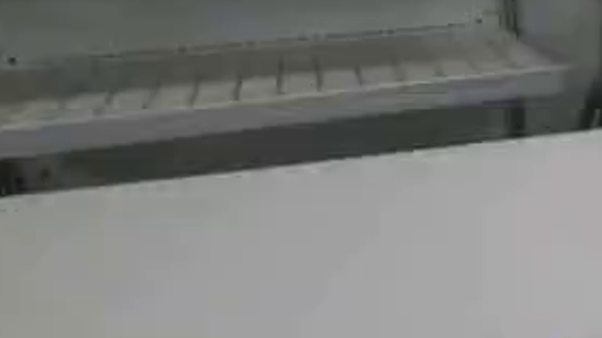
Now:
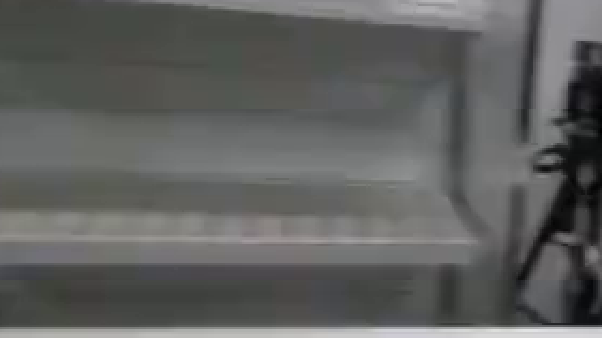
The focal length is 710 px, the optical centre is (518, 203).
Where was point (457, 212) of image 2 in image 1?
[524, 46]
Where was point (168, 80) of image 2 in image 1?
out of view
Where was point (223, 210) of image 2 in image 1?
[286, 71]
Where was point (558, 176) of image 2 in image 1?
out of view
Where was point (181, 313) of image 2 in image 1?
hidden
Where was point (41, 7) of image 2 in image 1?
out of view
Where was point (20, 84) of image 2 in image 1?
out of view
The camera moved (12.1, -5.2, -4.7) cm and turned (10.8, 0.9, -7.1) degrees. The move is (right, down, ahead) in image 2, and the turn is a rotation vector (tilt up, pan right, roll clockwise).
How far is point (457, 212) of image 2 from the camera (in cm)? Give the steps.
In image 1: (524, 46)
Lens distortion: small
Without the rotation = (524, 46) rotated by (-10.8, -0.9, 7.1) degrees = (524, 183)
Disparity in x = 524 - 457 = 67 px
Pixels from centre = 524 - 518 = 6 px
Depth = (focal length * move right - pixels from centre * move ahead) / disparity = (710 * 12.1 - 6 * (-4.7)) / 67 = (8591 - (-28.2)) / 67 = 8619.2 / 67 = 128.6 cm
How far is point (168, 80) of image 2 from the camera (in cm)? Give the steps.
In image 1: out of view, so can't triangulate
Depth: about 128.4 cm
